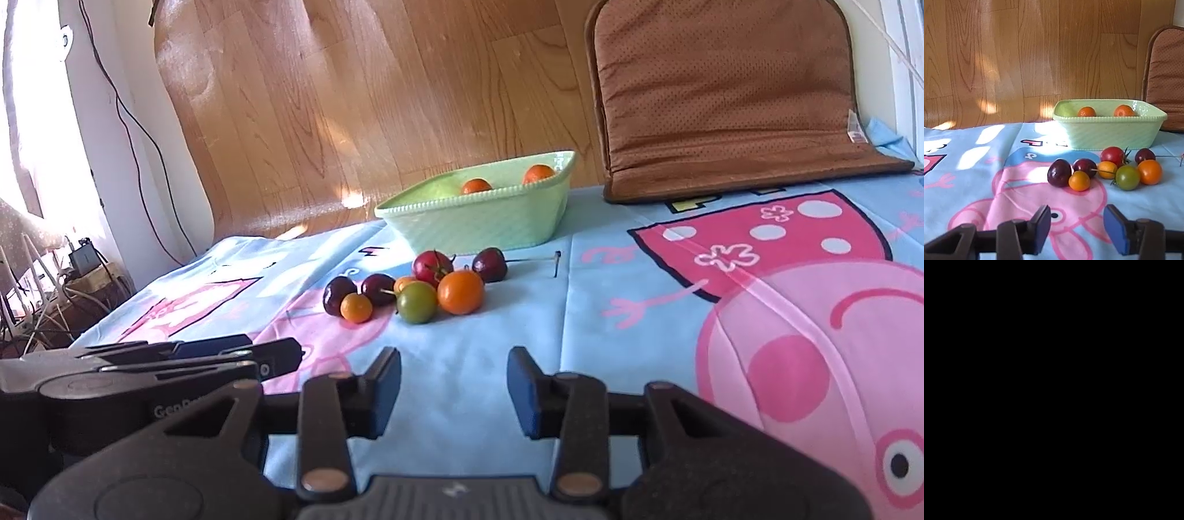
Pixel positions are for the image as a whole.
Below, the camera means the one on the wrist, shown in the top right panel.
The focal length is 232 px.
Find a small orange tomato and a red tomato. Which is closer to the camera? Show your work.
Small orange tomato: at (1079, 180), depth ≈ 23.9 cm
Red tomato: at (1112, 155), depth ≈ 27.4 cm
Compare the depths: 23.9 < 27.4
Answer: small orange tomato
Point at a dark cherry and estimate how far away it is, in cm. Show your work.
Position in the image: (1059, 172)
Opposite edges: (1054, 186), (1064, 159)
Size in the image = √((1064 - 1054)² + (186 - 159)²) = 29 px
Real size ≈ 3.1 cm
Distance = focal length · real size / size in the image = 232 · 3.1 / 29 = 24.8 cm
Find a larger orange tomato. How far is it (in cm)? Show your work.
Position in the image: (1149, 171)
Opposite edges: (1147, 159), (1154, 185)
Size in the image = √((1154 - 1147)² + (185 - 159)²) = 27 px
Real size ≈ 2.9 cm
Distance = focal length · real size / size in the image = 232 · 2.9 / 27 = 24.9 cm
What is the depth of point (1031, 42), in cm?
45.1
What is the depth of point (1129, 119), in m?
0.31
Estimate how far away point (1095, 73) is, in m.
0.51
